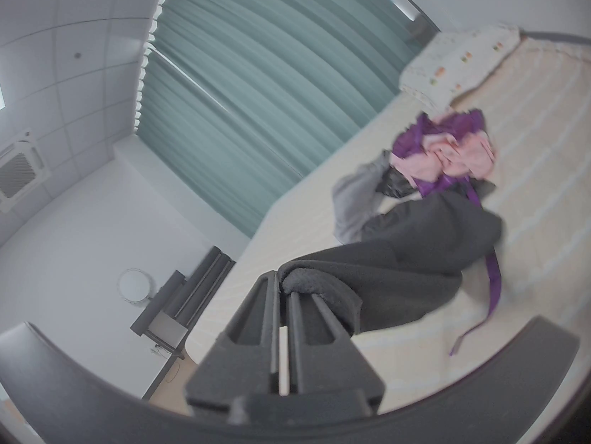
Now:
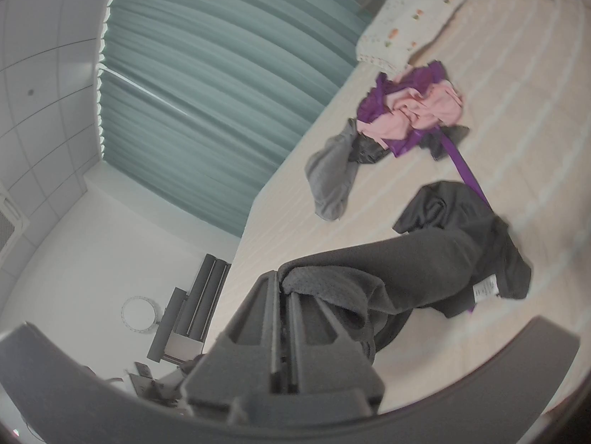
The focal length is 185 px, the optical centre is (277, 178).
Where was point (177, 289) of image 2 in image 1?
[177, 272]
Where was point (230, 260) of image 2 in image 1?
[235, 257]
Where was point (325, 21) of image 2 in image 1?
[374, 44]
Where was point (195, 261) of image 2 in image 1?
[200, 249]
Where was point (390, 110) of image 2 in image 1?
[425, 150]
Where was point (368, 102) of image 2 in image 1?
[406, 138]
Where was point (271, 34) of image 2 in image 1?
[320, 47]
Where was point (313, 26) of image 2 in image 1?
[361, 47]
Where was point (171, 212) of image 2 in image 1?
[189, 198]
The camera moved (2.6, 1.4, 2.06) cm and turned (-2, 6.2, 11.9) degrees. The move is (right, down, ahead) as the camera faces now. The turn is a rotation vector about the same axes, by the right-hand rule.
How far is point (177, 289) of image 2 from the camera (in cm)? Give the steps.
Same point in image 1: (177, 272)
Lens distortion: too large to triangulate
Depth ~ 200.9 cm
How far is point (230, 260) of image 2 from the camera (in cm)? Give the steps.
Same point in image 1: (235, 257)
Lens distortion: small
Without the rotation = (235, 257) rotated by (2, -6.2, -11.9) degrees = (231, 261)
Disparity in x = 231 - 230 = 1 px, too small to triangulate
Depth ~ 270.3 cm
